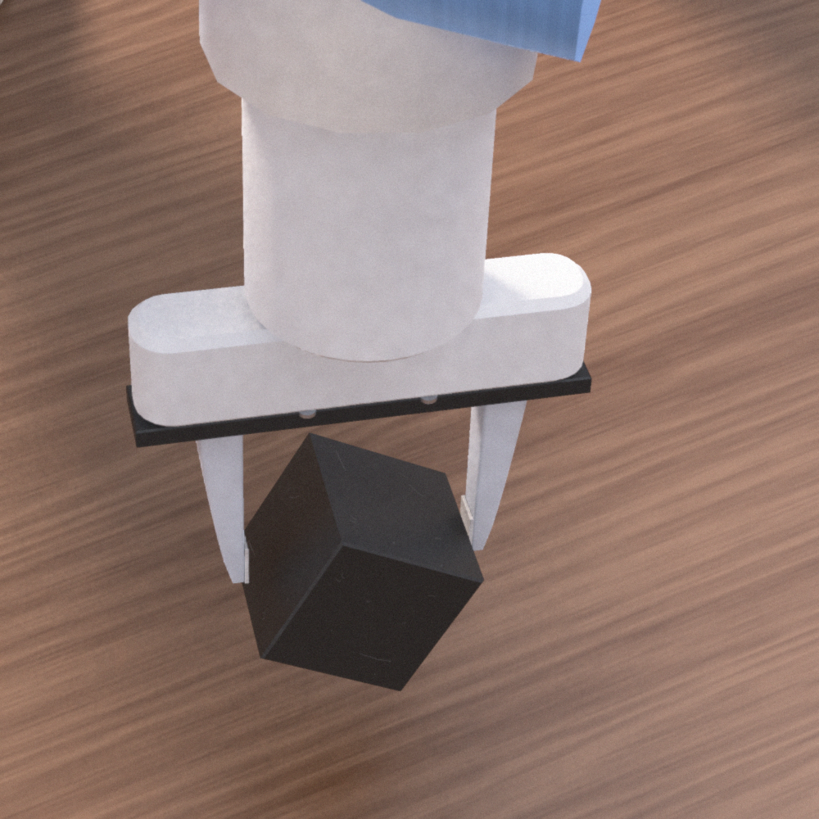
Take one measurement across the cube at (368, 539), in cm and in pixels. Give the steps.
Real span: about 6.7 cm
Edges: (328, 674), (393, 458)
Span in the image = sqrt((393 - 328)^2 + (674 - 458)^2) = 226 px
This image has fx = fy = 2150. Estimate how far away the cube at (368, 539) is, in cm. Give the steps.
Depth = focal length * real span / span in the image = 2150 * 6.7 / 226 = 63.7 cm
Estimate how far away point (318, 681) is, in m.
0.731
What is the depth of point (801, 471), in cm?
77.8
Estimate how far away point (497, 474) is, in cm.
62.1
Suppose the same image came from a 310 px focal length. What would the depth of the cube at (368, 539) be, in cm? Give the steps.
Depth = focal length * real span / span in the image = 310 * 6.7 / 226 = 9.2 cm
